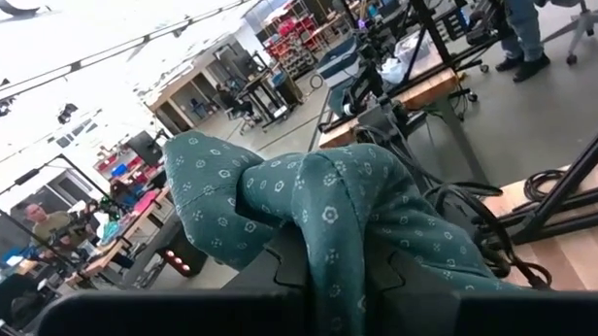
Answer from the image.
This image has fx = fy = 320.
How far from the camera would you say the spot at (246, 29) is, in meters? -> 4.895 m
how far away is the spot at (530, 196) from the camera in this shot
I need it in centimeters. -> 67.3 cm
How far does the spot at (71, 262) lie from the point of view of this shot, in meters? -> 2.612 m
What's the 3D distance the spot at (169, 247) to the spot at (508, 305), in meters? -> 3.104 m
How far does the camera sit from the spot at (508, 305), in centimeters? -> 3.4 cm
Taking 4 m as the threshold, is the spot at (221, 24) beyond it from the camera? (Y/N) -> Y
